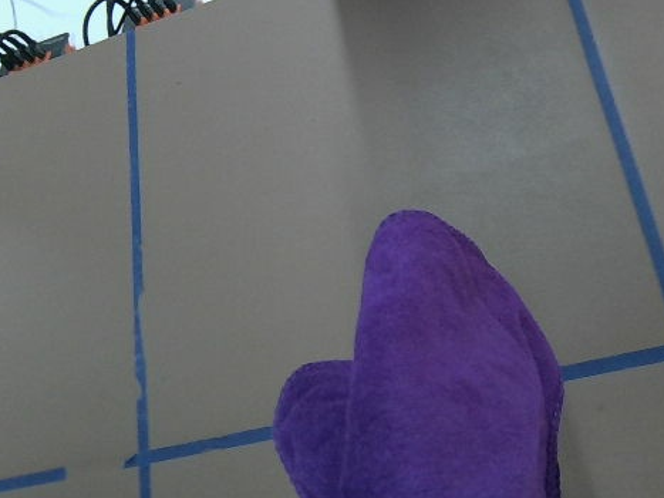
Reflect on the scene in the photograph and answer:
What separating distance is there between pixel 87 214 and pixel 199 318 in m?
0.160

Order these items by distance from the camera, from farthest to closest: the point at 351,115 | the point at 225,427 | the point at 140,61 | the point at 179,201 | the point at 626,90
the point at 140,61, the point at 179,201, the point at 351,115, the point at 225,427, the point at 626,90

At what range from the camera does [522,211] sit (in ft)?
1.553

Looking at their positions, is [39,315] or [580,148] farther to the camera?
[39,315]

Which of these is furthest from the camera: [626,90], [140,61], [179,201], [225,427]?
[140,61]

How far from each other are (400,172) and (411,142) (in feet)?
0.086

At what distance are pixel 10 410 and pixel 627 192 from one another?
1.731 feet

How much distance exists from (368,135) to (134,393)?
281 mm

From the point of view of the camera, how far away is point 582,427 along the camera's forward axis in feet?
1.389

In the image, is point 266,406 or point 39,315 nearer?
point 266,406

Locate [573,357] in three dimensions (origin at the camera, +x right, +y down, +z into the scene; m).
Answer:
(0.162, 0.073, 0.436)

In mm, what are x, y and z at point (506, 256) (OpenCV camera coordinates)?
(126, 6, 468)

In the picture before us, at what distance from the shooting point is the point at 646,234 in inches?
17.32

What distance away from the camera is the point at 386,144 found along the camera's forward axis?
0.525 meters

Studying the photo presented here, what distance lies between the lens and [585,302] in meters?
0.442

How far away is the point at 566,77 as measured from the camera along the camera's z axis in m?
0.488

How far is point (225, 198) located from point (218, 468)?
21.5 centimetres

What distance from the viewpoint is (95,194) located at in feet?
2.006

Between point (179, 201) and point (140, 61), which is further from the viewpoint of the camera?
point (140, 61)

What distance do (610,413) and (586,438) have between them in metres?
0.023

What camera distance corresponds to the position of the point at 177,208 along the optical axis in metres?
0.577

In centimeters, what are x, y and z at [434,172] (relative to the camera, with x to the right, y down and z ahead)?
(7.9, -5.9, 50.5)

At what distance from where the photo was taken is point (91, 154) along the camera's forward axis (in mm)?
625
